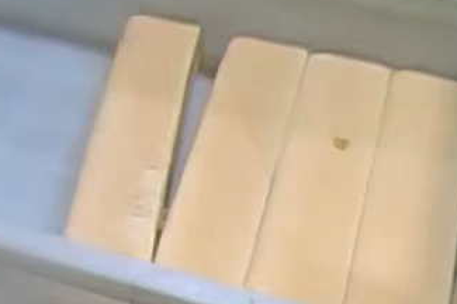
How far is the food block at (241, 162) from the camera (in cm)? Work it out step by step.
Opposite edges: (265, 41), (199, 275)
True size ≈ 21.6 cm
Size in the image = √((265 - 199)² + (275 - 41)²) = 243 px
Focal length ≈ 910 px
Distance from the camera = focal length · true size / size in the image = 910 · 21.6 / 243 = 80.9 cm
